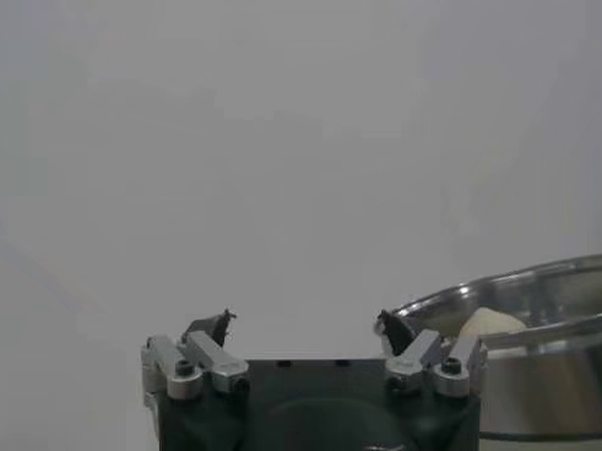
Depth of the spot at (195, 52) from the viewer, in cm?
Approximately 71.4 cm

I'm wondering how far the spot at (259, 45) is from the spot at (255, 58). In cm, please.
Approximately 2.5 cm

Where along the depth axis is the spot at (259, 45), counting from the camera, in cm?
Approximately 73.4 cm

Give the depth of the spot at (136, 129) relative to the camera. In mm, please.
Approximately 689 mm

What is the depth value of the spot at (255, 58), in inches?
Approximately 28.8 in

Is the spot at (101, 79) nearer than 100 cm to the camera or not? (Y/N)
Y

